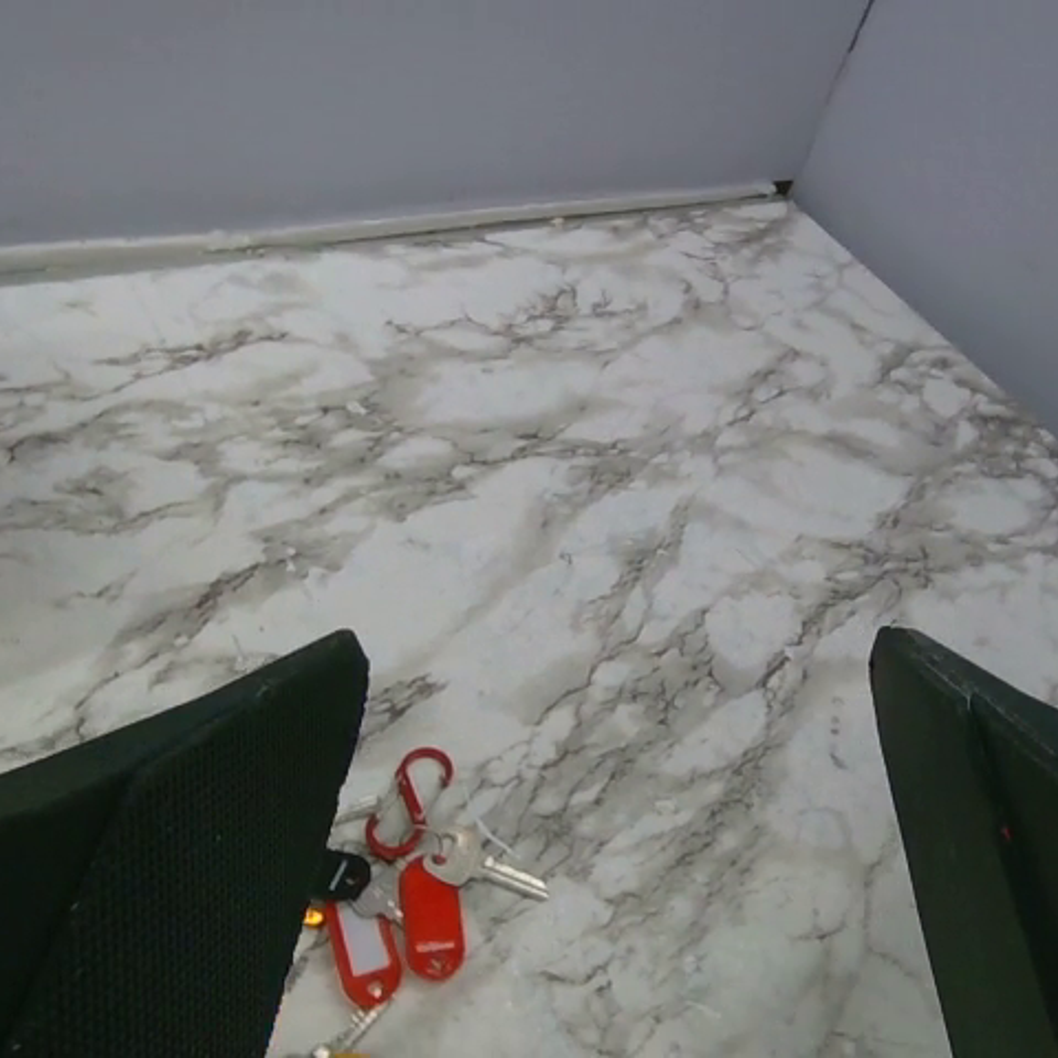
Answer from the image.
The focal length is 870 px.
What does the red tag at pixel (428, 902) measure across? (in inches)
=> 0.8 in
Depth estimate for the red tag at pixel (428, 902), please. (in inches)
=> 13.2 in
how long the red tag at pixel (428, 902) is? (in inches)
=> 1.6 in
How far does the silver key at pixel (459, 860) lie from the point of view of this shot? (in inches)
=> 13.8 in
